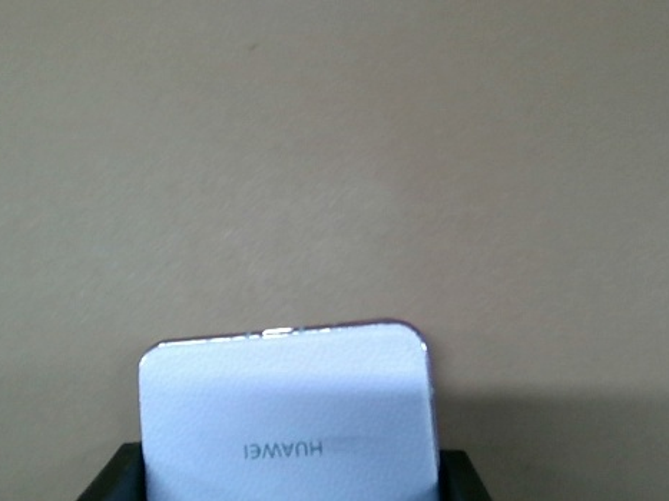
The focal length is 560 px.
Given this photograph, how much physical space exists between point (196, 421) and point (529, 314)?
95 millimetres

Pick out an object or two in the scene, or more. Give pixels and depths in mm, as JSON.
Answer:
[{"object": "phone", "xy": [288, 405], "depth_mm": 138}]

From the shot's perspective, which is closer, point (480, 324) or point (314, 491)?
point (314, 491)

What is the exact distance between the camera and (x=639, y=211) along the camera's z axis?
0.520ft

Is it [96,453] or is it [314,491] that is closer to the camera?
[314,491]

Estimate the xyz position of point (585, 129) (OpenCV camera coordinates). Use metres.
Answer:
(0.074, -0.036, 0.163)

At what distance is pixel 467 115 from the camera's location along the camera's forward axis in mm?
166

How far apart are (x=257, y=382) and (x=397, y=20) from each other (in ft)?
0.379

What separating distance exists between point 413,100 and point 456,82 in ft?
0.046

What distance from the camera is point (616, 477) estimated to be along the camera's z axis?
148mm

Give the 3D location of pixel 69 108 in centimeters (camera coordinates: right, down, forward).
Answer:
(-8.3, -4.4, 17.3)

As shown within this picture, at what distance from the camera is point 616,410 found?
150mm

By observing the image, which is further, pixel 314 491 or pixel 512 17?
pixel 512 17

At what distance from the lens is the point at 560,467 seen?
14.9cm

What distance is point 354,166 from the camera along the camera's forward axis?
0.165 meters

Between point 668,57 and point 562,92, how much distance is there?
3.4cm

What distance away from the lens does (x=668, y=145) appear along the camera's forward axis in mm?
161

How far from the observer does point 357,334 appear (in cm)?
14.0
